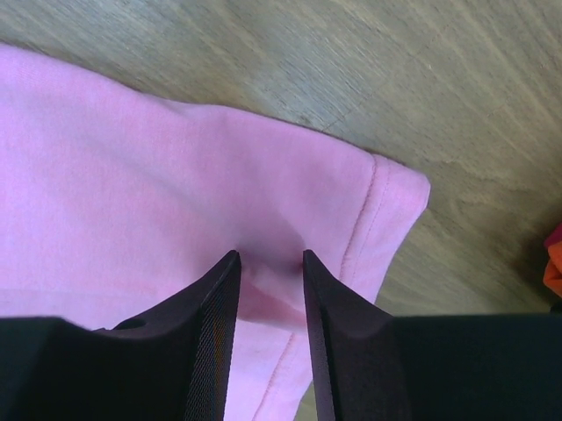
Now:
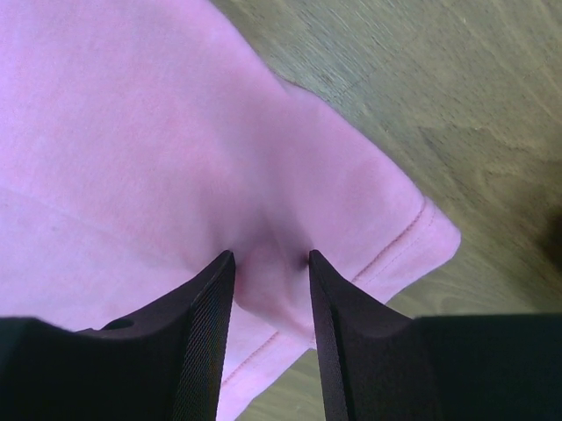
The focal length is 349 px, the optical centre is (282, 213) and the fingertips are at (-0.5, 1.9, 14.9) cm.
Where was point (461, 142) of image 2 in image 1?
[434, 174]
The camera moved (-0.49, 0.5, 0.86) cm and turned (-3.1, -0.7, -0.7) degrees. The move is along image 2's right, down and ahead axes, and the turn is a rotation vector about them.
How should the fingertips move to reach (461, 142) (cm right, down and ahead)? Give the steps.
Same point in image 1: (434, 174)
Lens distortion: small
With the camera's turn undone = (434, 174) rotated by (3.1, 0.7, 0.7) degrees = (441, 156)
Parallax in x = 441 - 461 = -20 px
Pixels from centre = 441 - 282 = 159 px
Depth = (focal length * move right - pixels from centre * move ahead) / parallax = (349 * (-0.49) - 159 * 0.86) / (-20) = (-171.01 - 136.74) / (-20) = -307.75 / (-20) = 15.4 cm
Right of the camera = (x - centre x) * depth / focal length = (461 - 282) * 15.4 / 349 = 7.9 cm
Down from the camera = (y - centre y) * depth / focal length = (142 - 213) * 15.4 / 349 = -3.1 cm
Offset = (right, down, depth) - fingertips = (7.9, -3.1, 15.4) - (-0.5, 1.9, 14.9) = (8.4, -5.0, 0.5) cm
Between the fingers? no
